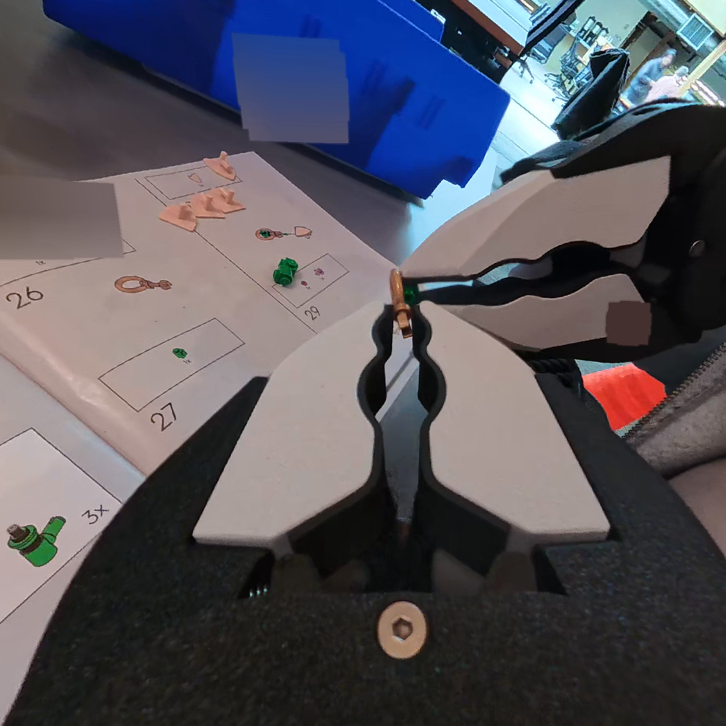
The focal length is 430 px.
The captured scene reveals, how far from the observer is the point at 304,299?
0.745ft

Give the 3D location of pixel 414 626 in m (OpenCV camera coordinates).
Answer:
(0.007, 0.031, 0.053)

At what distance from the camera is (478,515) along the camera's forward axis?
0.067m

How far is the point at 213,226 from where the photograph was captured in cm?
22.7

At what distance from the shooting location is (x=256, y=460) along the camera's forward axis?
0.079 metres

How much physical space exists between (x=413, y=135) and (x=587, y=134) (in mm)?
173

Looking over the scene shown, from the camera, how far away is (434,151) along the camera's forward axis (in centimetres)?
31.3

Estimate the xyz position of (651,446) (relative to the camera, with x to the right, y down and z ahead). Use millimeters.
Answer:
(168, 47, 233)

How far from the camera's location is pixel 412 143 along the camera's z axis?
1.009 feet

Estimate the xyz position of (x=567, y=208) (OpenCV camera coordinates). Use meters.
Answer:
(0.065, -0.050, 0.126)

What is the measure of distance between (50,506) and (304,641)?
11.1 centimetres

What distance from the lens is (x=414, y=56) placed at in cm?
26.1

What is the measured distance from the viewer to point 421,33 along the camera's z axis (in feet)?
0.815

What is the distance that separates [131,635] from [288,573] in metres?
0.020

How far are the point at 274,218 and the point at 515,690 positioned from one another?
25.2cm

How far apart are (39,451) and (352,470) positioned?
11.0 centimetres

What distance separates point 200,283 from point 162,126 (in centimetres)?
12.7

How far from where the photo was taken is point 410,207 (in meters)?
0.355
